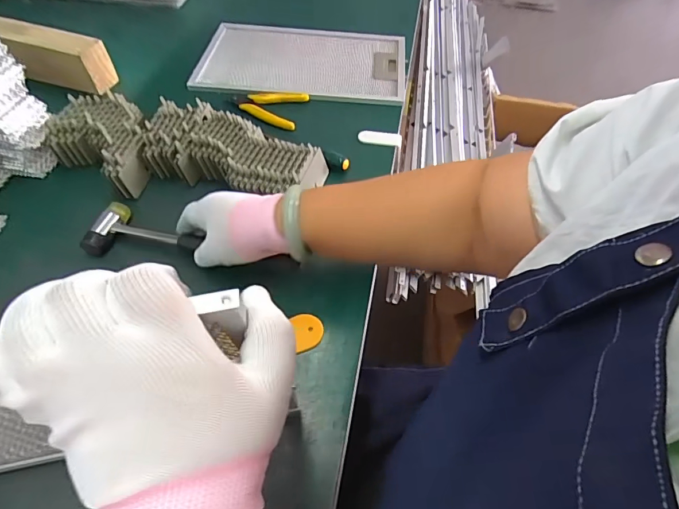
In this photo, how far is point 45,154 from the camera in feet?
1.82

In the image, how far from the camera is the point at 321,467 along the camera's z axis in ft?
1.20

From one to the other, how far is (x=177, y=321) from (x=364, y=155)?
0.46 metres

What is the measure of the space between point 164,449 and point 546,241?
0.774 ft

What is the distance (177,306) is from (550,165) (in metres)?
0.23

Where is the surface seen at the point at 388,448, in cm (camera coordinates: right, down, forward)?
(5.1, 19.5, 43.5)

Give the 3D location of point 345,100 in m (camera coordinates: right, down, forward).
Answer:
(0.012, -0.242, 0.658)

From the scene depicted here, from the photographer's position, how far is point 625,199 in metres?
0.21

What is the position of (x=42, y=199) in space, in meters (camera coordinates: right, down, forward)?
(-0.370, -0.071, 0.577)

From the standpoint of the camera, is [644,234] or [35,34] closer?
[644,234]

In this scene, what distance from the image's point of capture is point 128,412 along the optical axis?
0.578 feet

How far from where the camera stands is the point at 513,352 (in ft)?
0.74

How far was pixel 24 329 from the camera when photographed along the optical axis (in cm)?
18.0

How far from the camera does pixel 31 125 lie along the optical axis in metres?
0.54

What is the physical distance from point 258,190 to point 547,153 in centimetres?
32.3

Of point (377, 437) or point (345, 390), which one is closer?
point (345, 390)

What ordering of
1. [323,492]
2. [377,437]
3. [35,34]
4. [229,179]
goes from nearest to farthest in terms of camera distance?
[323,492], [377,437], [229,179], [35,34]

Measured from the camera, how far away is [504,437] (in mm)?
203

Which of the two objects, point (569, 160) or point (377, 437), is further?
point (377, 437)

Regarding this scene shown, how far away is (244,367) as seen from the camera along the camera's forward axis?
205 mm

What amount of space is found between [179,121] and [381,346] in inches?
18.53

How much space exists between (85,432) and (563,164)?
0.928 feet

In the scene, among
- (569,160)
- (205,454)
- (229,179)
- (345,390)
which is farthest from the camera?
(229,179)
